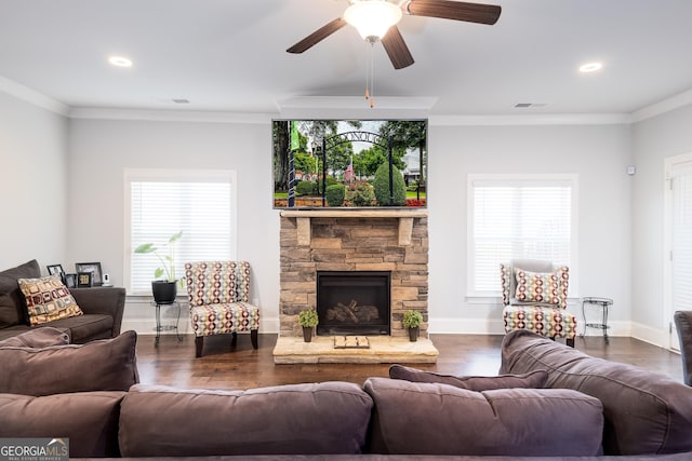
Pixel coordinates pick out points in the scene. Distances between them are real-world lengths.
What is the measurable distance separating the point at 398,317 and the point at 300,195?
174 cm

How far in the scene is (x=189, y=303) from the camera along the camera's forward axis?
14.3ft

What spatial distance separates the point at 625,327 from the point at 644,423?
185 inches

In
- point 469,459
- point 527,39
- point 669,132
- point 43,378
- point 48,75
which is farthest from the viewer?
point 669,132

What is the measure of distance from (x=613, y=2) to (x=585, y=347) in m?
3.56

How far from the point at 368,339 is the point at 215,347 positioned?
171 centimetres

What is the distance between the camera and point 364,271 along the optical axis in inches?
169

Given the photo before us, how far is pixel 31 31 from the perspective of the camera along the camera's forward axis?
2756 mm

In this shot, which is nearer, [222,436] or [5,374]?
[222,436]

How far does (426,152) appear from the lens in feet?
13.3

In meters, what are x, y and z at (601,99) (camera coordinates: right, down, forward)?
(2.84, -1.45, 4.21)

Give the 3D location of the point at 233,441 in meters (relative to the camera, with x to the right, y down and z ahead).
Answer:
(-0.29, 0.54, 0.97)

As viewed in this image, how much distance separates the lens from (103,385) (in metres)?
1.22

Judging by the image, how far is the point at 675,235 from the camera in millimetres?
4188

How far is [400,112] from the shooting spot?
4219 millimetres

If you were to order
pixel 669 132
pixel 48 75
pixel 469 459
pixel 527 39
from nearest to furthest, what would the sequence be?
pixel 469 459
pixel 527 39
pixel 48 75
pixel 669 132

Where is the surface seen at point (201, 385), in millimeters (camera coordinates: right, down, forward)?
(-1222, 1318, 3211)

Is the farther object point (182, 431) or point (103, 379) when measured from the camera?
point (103, 379)

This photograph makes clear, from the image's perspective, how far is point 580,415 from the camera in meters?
1.03

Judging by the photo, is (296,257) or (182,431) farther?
(296,257)

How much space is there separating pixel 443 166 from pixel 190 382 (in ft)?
12.2

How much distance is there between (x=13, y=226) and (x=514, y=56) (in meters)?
5.01

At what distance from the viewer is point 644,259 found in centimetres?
459
